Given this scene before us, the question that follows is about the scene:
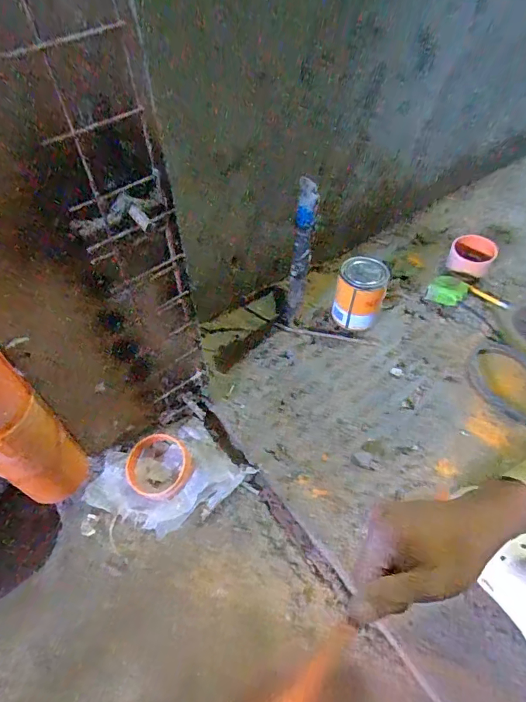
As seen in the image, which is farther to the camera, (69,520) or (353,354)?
(353,354)

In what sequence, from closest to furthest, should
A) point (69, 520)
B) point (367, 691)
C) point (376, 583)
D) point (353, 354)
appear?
point (367, 691) → point (376, 583) → point (69, 520) → point (353, 354)

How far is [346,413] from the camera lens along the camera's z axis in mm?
687

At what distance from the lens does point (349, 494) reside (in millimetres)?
612

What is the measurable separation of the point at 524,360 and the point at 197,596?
639 mm

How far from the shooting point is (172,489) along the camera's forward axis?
0.638 meters

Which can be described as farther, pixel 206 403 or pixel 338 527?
pixel 206 403

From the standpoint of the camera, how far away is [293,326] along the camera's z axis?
2.555 feet

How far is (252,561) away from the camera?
58.3 cm

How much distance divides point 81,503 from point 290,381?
14.39 inches

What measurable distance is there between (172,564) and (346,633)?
9.40 inches

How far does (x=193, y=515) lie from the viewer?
2.032 ft

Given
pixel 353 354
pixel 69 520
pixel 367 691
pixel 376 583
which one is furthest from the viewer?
pixel 353 354

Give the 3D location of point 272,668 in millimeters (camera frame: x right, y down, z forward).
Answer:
(11, 374, 512)

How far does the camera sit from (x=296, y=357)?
0.748 m

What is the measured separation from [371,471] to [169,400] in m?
0.319

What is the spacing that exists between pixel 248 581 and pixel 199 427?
0.228 m

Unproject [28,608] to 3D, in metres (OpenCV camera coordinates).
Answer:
(-0.299, 0.328, 0.554)

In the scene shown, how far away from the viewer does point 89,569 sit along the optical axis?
58.6cm

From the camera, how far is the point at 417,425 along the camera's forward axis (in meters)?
0.679

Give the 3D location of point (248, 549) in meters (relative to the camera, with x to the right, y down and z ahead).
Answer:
(-0.020, 0.270, 0.592)

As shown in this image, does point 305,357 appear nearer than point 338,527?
No
